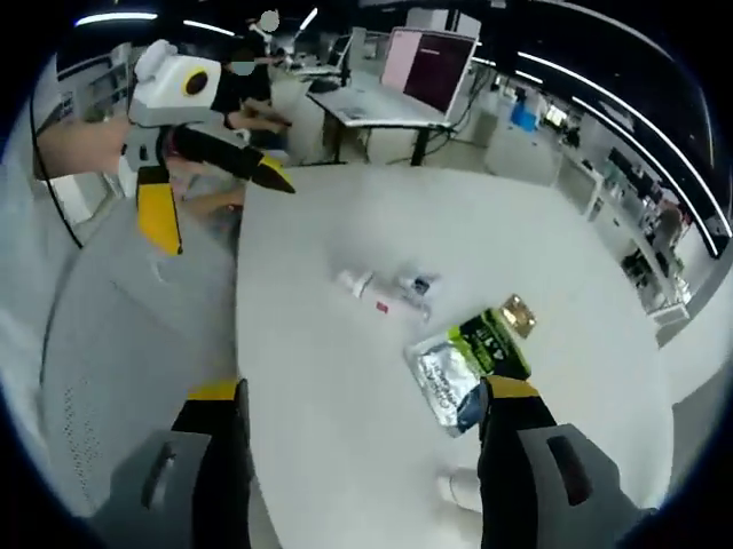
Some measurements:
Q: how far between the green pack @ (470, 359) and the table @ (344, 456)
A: 18.1 centimeters.
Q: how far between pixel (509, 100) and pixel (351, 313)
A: 338.4 centimeters.
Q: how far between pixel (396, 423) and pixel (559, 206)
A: 93.4 centimeters.
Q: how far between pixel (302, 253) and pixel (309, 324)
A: 11.0 centimeters.
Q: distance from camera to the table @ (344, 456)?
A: 18.3 centimeters.
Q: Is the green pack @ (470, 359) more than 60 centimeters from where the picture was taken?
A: No.
